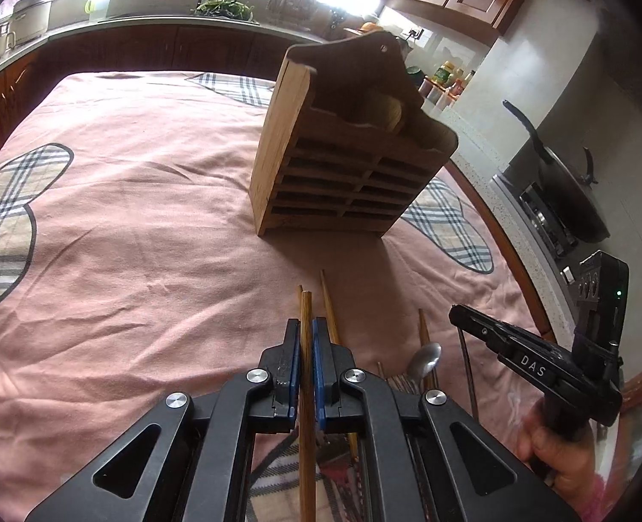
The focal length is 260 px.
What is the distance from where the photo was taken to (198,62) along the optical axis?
85.8 cm

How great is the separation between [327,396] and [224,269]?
14.0 centimetres

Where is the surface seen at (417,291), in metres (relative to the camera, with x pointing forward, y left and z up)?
(0.257, -0.099, -0.032)

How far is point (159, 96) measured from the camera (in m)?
0.283

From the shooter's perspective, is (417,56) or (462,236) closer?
(462,236)

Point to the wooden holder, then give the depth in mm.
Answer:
(341, 166), 182 mm

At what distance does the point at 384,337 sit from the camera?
0.209 meters

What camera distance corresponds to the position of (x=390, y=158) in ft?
0.617

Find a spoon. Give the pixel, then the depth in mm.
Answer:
(424,358), 187 mm

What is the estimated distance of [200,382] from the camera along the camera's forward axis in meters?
0.133

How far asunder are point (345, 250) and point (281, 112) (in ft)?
0.451

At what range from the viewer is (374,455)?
0.045 meters

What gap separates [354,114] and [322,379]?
0.195m

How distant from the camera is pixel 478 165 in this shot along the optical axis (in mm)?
546

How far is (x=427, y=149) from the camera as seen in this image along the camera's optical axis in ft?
0.630

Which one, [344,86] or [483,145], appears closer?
[344,86]

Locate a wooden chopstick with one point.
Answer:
[306,426]

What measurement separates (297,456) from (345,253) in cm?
17.7

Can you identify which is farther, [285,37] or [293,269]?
[285,37]

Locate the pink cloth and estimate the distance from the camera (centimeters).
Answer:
(145, 234), 16.8 centimeters

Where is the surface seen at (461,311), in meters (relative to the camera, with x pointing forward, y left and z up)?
(0.205, -0.123, -0.044)
